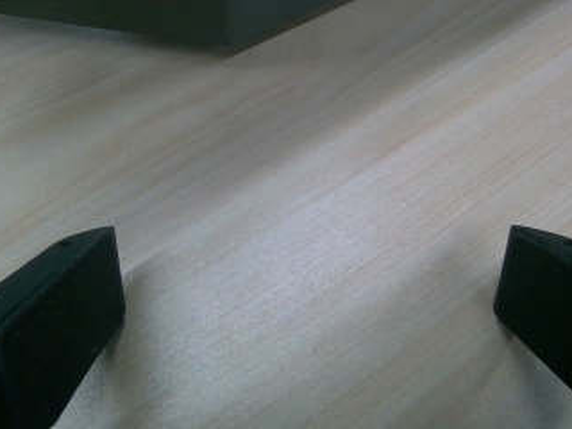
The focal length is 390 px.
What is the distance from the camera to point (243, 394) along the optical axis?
111mm

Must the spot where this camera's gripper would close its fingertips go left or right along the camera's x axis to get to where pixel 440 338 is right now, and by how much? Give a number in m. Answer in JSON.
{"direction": "right", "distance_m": 0.042}

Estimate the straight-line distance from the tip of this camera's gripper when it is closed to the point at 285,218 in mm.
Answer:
27

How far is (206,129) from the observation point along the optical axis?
0.162 metres

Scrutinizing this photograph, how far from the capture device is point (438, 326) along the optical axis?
122 millimetres

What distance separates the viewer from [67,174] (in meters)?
0.152

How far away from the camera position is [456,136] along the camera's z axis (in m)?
0.160

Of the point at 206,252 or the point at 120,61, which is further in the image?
the point at 120,61

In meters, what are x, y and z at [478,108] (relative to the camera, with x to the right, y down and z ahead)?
(0.082, -0.045, 0.168)

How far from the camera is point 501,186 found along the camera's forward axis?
0.148 metres

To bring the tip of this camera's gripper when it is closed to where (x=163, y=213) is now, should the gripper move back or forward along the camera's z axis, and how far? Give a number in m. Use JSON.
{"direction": "forward", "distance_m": 0.026}

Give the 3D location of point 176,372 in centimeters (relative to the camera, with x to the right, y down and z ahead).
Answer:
(-3.3, 4.7, 11.4)

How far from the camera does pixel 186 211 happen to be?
0.140m

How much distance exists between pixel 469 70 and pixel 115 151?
16.0 centimetres

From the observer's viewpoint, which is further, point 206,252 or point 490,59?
point 490,59

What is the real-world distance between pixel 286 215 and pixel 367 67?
0.290 ft

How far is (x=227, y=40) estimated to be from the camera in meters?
0.170

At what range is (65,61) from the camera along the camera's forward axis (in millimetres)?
188

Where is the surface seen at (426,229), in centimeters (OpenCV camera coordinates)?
(4.9, 0.5, 13.9)

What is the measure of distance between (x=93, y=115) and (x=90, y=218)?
0.055m

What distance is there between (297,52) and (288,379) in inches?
5.77

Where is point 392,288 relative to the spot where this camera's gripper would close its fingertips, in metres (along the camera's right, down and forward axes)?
(0.030, 0.017, 0.014)

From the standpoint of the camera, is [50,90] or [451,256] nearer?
[451,256]

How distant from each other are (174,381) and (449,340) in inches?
3.30

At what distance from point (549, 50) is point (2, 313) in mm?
231
